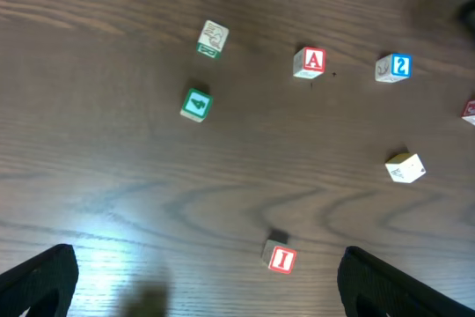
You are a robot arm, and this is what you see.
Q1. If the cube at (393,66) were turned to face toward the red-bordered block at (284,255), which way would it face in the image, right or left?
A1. Left

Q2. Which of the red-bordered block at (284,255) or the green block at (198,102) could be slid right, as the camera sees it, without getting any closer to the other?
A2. The red-bordered block

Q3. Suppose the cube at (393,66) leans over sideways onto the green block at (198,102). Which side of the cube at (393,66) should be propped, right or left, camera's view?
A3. Left

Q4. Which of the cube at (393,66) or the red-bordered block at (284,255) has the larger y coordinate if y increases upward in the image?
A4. The cube

